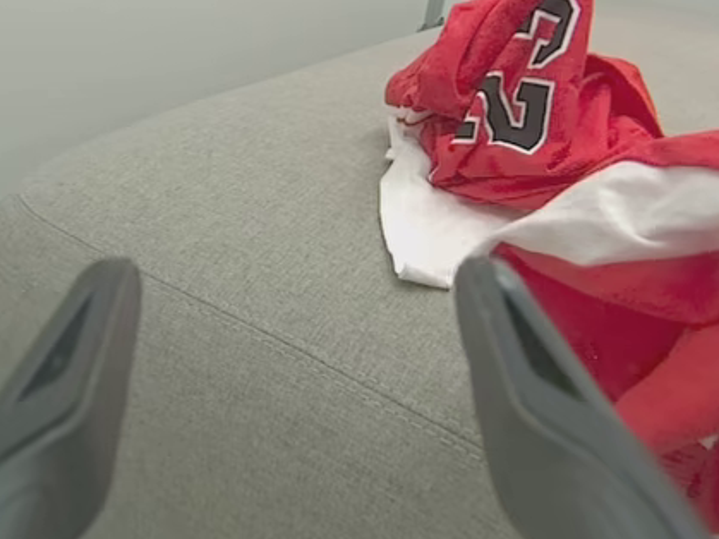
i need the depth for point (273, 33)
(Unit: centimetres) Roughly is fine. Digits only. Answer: 114
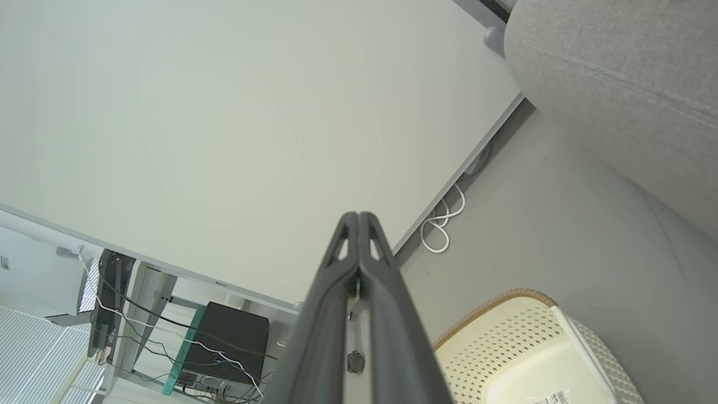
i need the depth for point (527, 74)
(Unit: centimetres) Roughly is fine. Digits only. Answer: 35
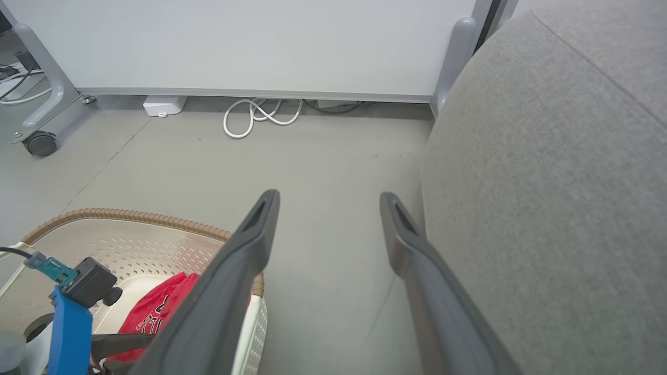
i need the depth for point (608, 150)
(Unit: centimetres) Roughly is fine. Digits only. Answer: 11
